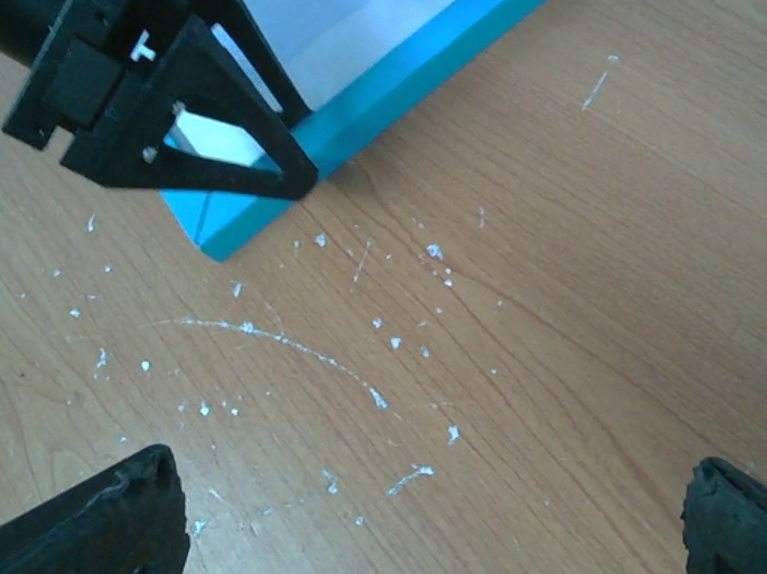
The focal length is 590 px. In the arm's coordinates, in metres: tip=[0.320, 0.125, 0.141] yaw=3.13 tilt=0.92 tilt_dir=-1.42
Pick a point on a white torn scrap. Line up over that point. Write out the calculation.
White torn scrap: at (418, 472)
Spot straight below the gripper: (514, 509)
Error right in the picture ≈ -0.036 m
Error up in the picture ≈ 0.015 m
Picture right, in the arm's axes = (cos(yaw), sin(yaw)) = (cos(3.13), sin(3.13)) = (-1.000, 0.012)
Picture up, in the arm's axes = (-sin(yaw), cos(yaw)) = (-0.012, -1.000)
Move = error right * picture right + error up * picture up = -0.036 * (-1.000, 0.012) + 0.015 * (-0.012, -1.000) = (0.036, -0.015) m
Goal = tip + move = (0.320, 0.125) + (0.036, -0.015) = (0.356, 0.110) m
Distance to move = sqrt(0.036^2 + (-0.015)^2) = 0.039 m
Lined up already (within 0.02 m)? 0.039 >= 0.02, so no
